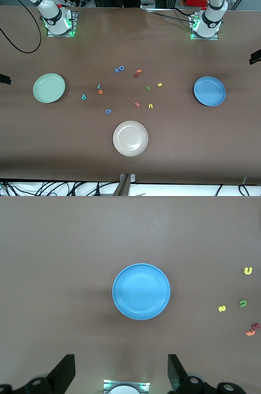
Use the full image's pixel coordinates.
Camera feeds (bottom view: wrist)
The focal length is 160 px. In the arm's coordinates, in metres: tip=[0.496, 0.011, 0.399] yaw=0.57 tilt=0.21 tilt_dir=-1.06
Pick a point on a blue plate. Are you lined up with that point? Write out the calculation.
Blue plate: pixel (141, 292)
Going straight down, the gripper lands at: (129, 281)
Offset right in the image ≈ 0.038 m
Offset up in the image ≈ -0.036 m
Image right, in the arm's axes = (cos(yaw), sin(yaw)) = (cos(0.57), sin(0.57)) = (0.842, 0.540)
Image up, in the arm's axes = (-sin(yaw), cos(yaw)) = (-0.540, 0.842)
Move = offset right × image right + offset up × image up = 0.038 × (0.842, 0.540) + (-0.036) × (-0.540, 0.842) = (0.051, -0.010) m
New position = tip + move = (0.496, 0.011) + (0.051, -0.010) = (0.547, 0.001) m
Distance to move = √(0.051² + (-0.010)²) = 0.052 m
Lined up (within 0.02 m)? 0.052 ≥ 0.02, so no
